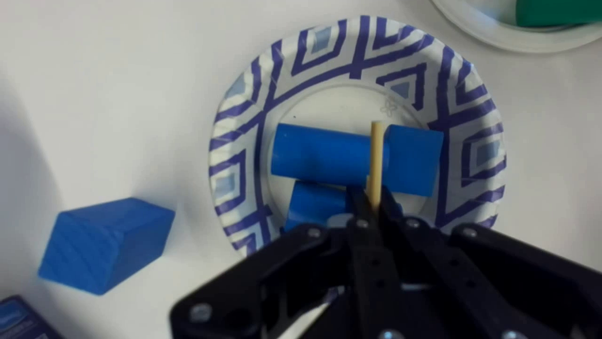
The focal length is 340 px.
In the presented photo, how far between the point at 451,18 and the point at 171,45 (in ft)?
0.523

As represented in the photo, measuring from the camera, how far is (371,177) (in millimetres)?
154

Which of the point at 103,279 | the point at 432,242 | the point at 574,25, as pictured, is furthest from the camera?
the point at 574,25

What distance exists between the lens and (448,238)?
124 millimetres

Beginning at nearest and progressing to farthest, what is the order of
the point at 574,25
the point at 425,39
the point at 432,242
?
the point at 432,242, the point at 425,39, the point at 574,25

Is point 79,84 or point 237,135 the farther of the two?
point 79,84

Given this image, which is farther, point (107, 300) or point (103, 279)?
point (107, 300)

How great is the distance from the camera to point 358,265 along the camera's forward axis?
0.096 meters

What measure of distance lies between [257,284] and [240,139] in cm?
8.3

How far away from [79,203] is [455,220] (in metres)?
0.211

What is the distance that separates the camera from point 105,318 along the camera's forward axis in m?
0.202

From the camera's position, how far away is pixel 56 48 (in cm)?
19.7

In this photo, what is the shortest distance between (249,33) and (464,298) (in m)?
0.175

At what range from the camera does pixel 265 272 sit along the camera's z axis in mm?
99

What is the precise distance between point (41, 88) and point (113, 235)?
115mm

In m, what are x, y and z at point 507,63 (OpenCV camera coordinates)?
(0.121, -0.063, 0.205)

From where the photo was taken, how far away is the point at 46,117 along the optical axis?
198mm

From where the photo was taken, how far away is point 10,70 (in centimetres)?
19.7

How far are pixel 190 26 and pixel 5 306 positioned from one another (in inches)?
7.28

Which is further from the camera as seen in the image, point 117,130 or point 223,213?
point 117,130

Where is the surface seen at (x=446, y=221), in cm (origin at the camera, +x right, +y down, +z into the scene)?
(7.7, 2.8, 18.7)

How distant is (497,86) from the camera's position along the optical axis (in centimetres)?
20.5

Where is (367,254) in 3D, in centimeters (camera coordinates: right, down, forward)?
(1.8, 2.5, 10.1)
